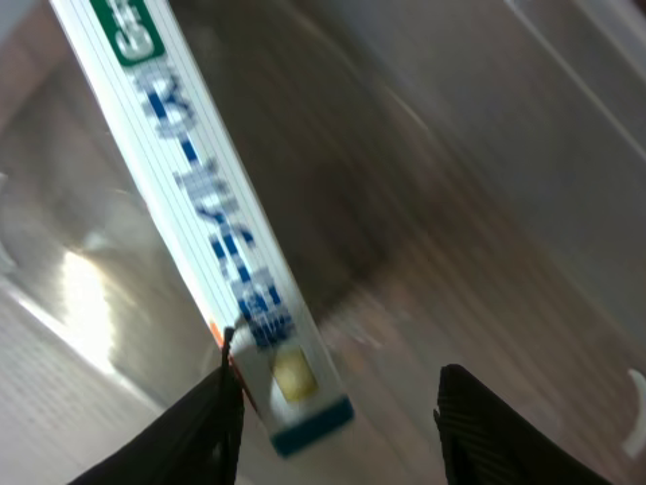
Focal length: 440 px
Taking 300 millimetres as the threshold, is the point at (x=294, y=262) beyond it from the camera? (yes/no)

No.

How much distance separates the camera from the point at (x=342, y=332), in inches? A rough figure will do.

It's roughly 7 inches from the lens.

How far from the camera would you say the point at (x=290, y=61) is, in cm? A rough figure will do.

It's about 17 centimetres away.

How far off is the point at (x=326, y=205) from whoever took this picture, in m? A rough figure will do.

Depth: 0.17 metres.

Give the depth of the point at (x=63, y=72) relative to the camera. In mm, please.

Roughly 165 millimetres.

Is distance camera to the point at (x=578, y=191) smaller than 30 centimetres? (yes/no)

Yes.

